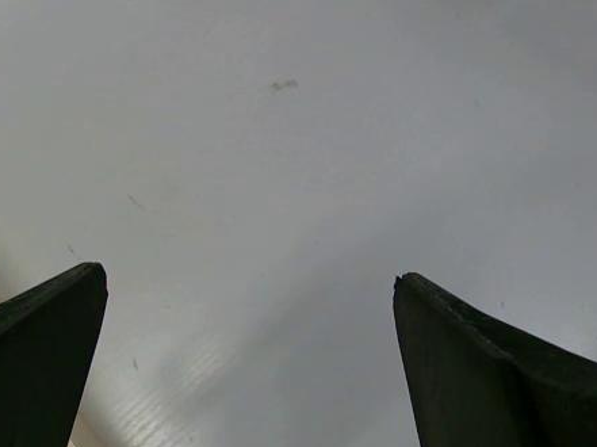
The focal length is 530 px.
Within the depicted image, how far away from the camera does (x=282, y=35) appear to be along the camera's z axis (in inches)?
20.23

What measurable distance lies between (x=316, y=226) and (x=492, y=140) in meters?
0.194

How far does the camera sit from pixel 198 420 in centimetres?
39.8

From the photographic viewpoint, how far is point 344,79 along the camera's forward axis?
1.670 ft

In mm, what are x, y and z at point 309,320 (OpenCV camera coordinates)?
(8, 79, 434)

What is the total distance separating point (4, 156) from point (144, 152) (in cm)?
11.7

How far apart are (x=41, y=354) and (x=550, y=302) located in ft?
1.495

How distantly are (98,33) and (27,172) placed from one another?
5.91 inches

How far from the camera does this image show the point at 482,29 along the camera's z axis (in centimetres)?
55.2

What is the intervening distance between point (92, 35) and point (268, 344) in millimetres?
325

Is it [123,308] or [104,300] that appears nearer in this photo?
[104,300]

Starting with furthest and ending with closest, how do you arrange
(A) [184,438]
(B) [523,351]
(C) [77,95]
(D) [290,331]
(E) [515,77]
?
(E) [515,77], (C) [77,95], (D) [290,331], (A) [184,438], (B) [523,351]

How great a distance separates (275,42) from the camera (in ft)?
1.673

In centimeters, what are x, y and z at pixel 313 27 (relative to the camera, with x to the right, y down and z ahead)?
(1.4, -19.2, 52.2)

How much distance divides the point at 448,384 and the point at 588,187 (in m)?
0.479

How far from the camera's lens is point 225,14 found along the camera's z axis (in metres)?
0.512

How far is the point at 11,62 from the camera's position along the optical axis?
18.23 inches

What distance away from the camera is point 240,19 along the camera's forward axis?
1.681 ft

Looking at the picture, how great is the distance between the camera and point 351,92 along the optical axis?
0.505 metres

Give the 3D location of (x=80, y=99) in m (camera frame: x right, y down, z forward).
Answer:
(-0.195, -0.111, 0.462)

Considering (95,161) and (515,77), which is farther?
(515,77)

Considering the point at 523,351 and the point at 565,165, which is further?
the point at 565,165

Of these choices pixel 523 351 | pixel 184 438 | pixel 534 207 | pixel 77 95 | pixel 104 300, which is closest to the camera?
pixel 523 351
